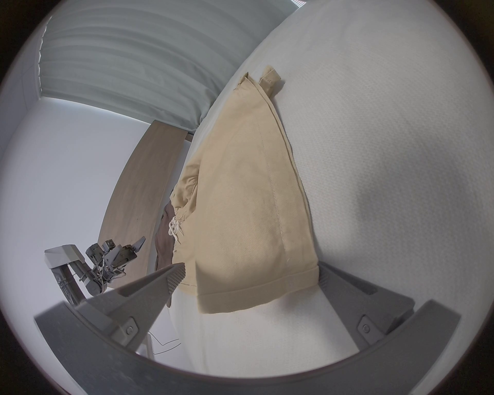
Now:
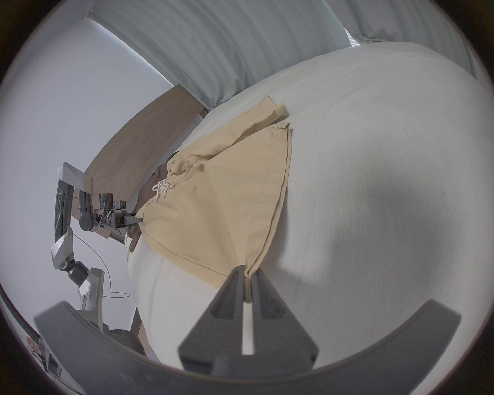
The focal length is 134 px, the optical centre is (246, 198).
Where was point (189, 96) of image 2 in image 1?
[168, 127]
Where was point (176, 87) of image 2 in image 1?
[153, 124]
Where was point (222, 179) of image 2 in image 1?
[236, 205]
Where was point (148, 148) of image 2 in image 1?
[149, 192]
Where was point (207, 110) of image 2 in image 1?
[191, 133]
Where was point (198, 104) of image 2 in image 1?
[181, 130]
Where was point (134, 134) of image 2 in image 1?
[131, 184]
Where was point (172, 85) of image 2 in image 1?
[148, 123]
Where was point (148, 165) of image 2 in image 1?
[157, 209]
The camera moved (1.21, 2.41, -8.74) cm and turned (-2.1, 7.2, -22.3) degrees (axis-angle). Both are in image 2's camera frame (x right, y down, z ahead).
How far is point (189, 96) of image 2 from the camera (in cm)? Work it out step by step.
In image 1: (168, 127)
Lens distortion: too large to triangulate
Estimated depth ≈ 112.4 cm
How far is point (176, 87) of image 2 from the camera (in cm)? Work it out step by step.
In image 1: (153, 124)
Lens distortion: too large to triangulate
Estimated depth ≈ 101.7 cm
